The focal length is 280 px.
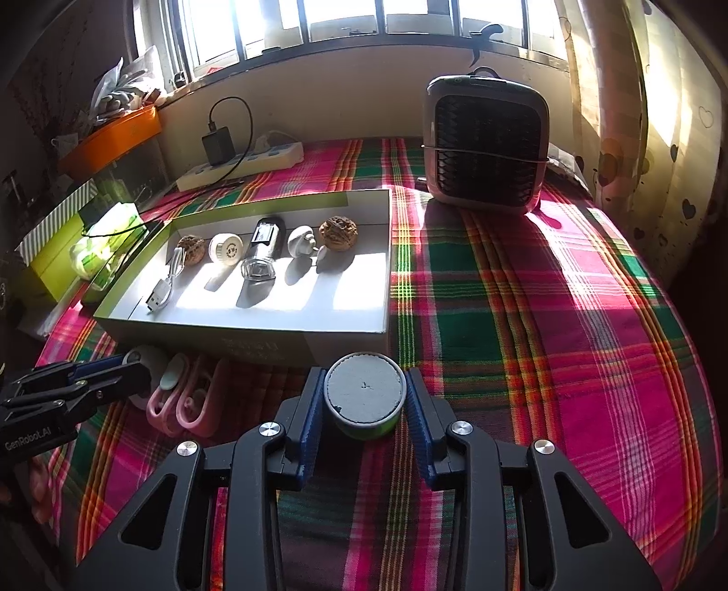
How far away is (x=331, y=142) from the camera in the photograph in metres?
0.47

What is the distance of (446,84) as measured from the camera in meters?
0.17

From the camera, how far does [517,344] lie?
0.15 meters

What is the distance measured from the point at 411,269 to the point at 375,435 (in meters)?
0.13

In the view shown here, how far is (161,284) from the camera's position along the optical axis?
0.20 m

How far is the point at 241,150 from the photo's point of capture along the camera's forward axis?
1.628 feet

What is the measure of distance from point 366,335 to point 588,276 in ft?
0.66

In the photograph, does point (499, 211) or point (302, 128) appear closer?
point (499, 211)

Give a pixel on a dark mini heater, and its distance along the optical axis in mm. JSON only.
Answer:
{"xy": [487, 146], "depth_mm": 193}

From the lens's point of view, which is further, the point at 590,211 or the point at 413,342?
the point at 590,211

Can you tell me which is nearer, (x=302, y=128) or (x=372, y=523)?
(x=372, y=523)

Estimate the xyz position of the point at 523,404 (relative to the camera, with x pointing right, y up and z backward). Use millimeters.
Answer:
(86, -53, -124)

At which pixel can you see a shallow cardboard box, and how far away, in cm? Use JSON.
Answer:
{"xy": [291, 339], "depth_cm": 13.0}

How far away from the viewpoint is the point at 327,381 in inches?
4.37

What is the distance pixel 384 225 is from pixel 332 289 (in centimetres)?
8.5

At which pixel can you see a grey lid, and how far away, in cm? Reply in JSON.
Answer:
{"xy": [365, 391], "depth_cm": 10.8}

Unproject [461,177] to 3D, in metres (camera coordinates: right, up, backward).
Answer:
(0.091, 0.116, -0.224)

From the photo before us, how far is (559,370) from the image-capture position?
13.2cm

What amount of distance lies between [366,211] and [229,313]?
140 millimetres

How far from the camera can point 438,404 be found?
0.09 metres
